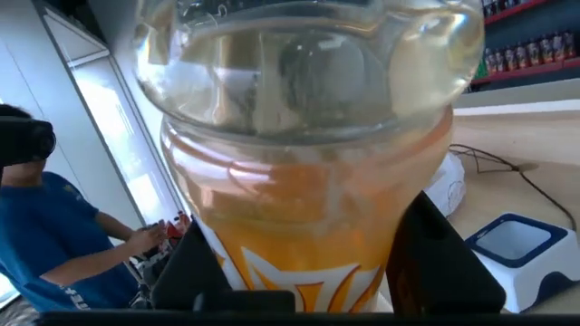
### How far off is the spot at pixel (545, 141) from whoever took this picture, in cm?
64.4 cm

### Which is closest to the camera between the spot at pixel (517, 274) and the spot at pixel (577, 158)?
the spot at pixel (517, 274)

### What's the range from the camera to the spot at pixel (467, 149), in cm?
86.7 cm

